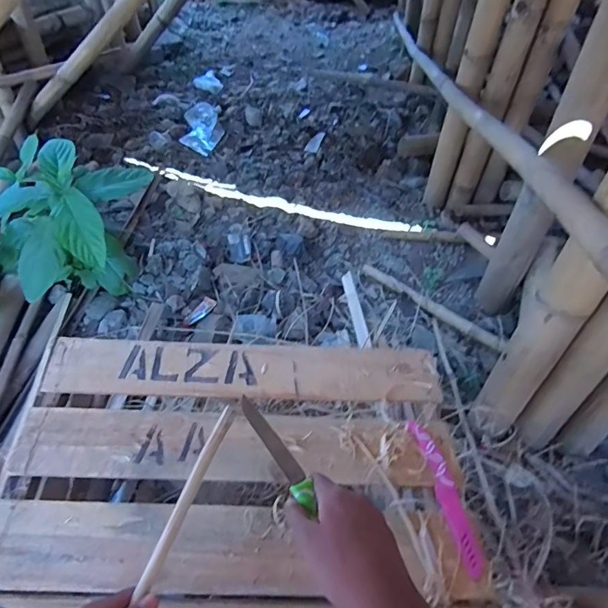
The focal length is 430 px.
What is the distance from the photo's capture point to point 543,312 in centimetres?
78.5

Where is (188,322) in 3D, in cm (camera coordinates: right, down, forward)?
(-34.8, 5.7, 124.9)

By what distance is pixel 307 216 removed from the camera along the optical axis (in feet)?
5.27

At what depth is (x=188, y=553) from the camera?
1.583 feet

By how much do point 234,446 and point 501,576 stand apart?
0.49 meters

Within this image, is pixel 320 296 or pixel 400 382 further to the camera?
pixel 320 296

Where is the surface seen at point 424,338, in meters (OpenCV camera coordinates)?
(0.333, 0.099, 1.284)

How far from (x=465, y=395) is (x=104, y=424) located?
2.874ft

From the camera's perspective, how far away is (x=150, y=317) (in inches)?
45.13

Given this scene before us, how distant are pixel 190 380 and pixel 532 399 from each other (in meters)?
0.70

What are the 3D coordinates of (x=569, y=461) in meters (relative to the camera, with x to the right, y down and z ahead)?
(0.571, 0.346, 1.021)

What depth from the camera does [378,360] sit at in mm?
697

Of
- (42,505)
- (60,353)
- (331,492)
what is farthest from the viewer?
(60,353)

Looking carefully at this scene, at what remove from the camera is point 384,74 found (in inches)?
97.85

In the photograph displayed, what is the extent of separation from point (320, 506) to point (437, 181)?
1.48m

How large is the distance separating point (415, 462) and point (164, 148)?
5.451 feet

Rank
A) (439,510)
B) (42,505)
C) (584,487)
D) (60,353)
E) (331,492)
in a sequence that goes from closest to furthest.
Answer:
1. (331,492)
2. (42,505)
3. (439,510)
4. (60,353)
5. (584,487)

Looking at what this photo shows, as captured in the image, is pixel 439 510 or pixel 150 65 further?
pixel 150 65

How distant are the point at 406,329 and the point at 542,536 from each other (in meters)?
0.58

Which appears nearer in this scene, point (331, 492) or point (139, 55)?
point (331, 492)

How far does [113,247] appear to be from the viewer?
3.828ft

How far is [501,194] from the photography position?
162.2cm

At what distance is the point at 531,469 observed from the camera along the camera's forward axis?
0.97 metres
